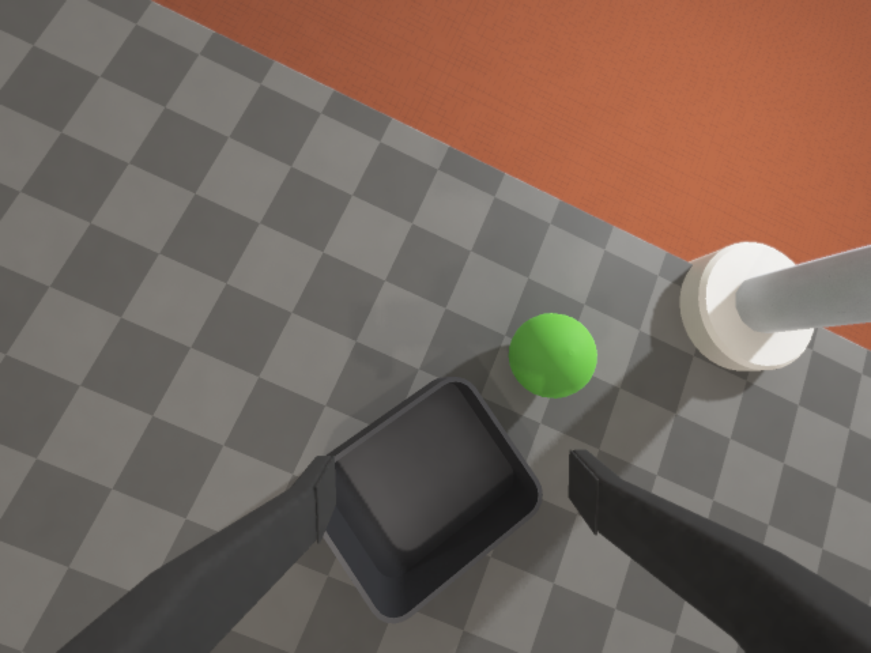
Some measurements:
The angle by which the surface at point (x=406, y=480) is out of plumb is 90°.
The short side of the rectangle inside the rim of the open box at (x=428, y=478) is 81 millimeters.
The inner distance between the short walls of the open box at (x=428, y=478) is 100 millimeters.
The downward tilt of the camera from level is 79°.
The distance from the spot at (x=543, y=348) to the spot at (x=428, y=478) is 106 millimeters.
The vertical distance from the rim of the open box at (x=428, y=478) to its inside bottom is 40 millimeters.
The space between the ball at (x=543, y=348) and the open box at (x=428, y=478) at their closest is 27 millimeters.
